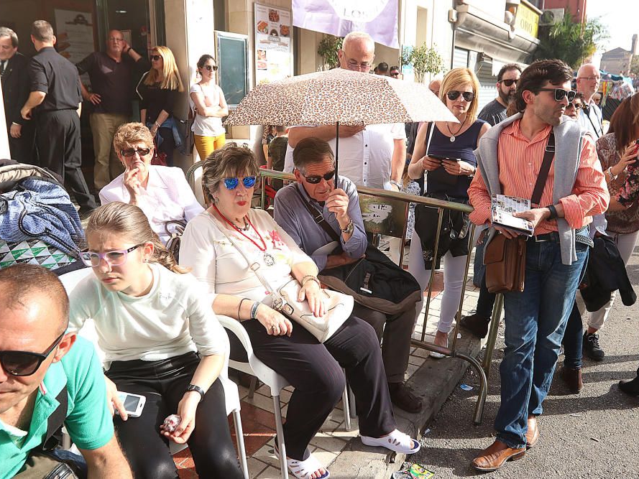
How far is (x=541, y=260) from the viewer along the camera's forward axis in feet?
9.52

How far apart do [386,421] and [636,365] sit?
7.80 feet

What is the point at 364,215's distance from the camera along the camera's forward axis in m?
3.93

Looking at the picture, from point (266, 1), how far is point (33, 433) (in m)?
8.37

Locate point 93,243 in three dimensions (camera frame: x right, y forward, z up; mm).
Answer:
(-904, 2209, -14)

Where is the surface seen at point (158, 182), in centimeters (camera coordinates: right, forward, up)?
(-113, 389, 40)

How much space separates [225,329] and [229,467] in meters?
0.73

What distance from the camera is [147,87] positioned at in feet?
23.5

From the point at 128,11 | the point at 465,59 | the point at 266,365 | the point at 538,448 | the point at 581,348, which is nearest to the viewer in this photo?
the point at 266,365

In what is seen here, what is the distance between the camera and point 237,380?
3647mm

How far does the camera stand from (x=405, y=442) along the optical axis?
2940 mm

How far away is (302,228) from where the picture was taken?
131 inches

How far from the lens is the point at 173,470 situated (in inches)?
80.8

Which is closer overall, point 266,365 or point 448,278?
point 266,365

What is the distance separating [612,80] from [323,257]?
996 cm

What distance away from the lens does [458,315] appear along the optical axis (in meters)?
3.77

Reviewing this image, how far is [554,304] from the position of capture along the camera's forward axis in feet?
9.62

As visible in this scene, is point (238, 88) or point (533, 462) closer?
point (533, 462)

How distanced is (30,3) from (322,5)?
4.23 meters

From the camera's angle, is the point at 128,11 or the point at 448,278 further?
the point at 128,11

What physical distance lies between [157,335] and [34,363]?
93 centimetres

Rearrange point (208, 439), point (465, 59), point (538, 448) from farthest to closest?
point (465, 59) > point (538, 448) > point (208, 439)

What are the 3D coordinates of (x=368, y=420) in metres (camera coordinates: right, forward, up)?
(0.26, 2.93, -0.97)
